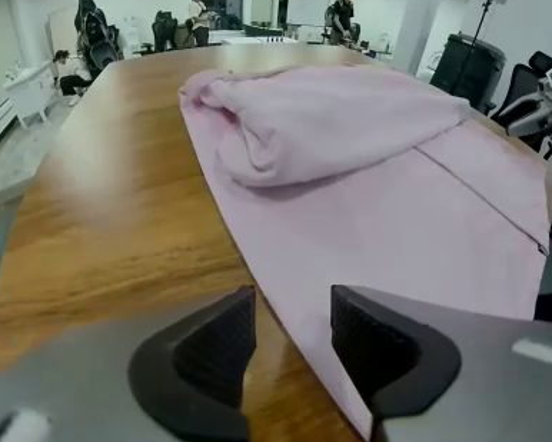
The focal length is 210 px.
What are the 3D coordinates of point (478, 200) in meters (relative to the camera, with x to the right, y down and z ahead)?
(0.248, -0.015, 0.205)

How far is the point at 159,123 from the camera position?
27.2 centimetres

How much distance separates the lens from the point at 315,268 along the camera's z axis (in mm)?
153

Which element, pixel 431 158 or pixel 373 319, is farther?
pixel 431 158

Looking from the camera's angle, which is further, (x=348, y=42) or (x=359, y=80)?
(x=348, y=42)

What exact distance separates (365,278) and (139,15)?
701.5 cm

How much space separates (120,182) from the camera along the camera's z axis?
200mm

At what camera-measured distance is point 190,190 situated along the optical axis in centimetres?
19.8

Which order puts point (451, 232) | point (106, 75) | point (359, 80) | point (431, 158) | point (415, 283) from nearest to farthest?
point (415, 283)
point (451, 232)
point (431, 158)
point (359, 80)
point (106, 75)

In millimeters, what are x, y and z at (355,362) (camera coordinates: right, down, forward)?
(33, 63, 85)

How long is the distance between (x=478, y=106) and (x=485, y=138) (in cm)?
199.2

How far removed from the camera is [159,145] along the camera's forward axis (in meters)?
0.24

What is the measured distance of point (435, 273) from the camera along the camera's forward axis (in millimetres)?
150

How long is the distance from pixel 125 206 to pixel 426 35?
272.9 centimetres

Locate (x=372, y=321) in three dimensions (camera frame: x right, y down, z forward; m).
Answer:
(0.035, 0.039, 0.075)

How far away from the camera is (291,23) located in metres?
3.74

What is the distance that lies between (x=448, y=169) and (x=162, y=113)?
43.2 cm

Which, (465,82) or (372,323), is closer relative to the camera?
(372,323)

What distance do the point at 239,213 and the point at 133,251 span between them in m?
0.09

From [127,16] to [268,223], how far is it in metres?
6.96

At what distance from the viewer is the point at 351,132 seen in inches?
9.05

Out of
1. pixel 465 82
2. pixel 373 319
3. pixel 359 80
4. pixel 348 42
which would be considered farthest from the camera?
pixel 348 42

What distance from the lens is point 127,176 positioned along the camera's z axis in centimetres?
20.5
